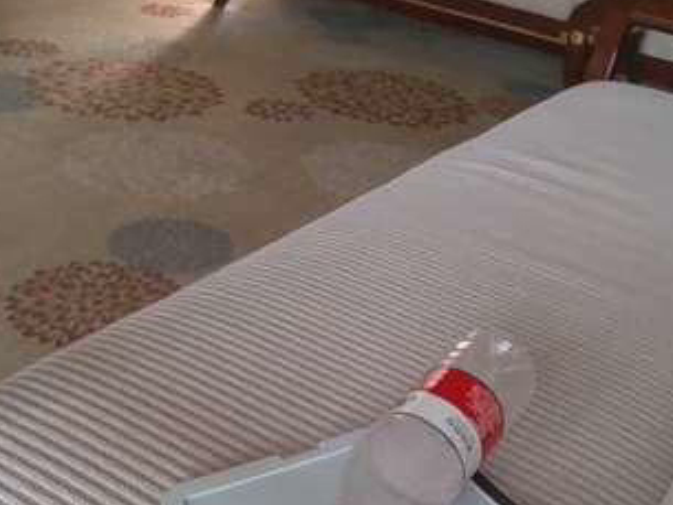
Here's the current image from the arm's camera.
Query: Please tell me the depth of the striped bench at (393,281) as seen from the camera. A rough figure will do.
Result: 78 centimetres
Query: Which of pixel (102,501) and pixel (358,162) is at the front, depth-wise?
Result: Pixel (102,501)
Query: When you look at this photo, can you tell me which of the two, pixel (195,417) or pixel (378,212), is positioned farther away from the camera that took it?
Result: Pixel (378,212)
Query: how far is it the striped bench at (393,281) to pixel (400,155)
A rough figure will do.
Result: 162 centimetres
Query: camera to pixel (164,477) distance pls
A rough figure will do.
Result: 52 centimetres
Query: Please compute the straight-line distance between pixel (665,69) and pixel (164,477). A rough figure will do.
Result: 324 centimetres
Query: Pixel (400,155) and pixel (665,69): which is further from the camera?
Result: Pixel (665,69)
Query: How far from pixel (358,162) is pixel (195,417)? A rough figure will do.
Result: 174 centimetres
